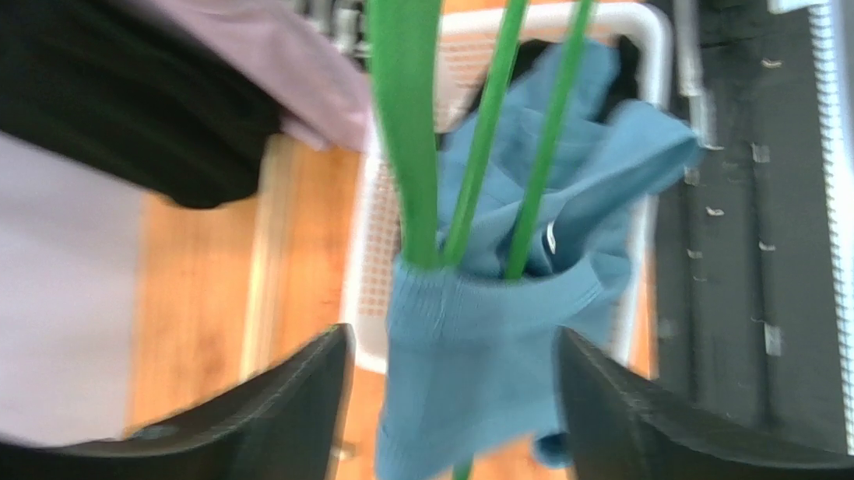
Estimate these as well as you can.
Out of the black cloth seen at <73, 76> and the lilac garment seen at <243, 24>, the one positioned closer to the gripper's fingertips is the lilac garment.
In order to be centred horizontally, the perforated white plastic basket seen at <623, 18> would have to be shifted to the left.
